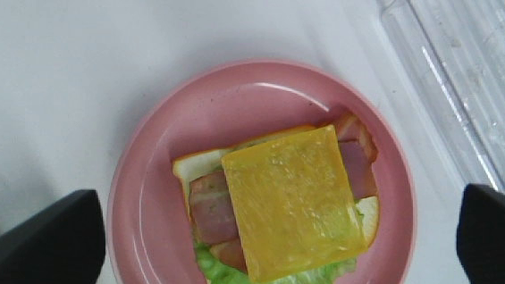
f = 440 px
Width of the cheese at pixel 298,221 greater than 20 cm? Reply YES or NO. NO.
Say the depth of the cheese at pixel 298,221. Somewhere near 29.6 cm.
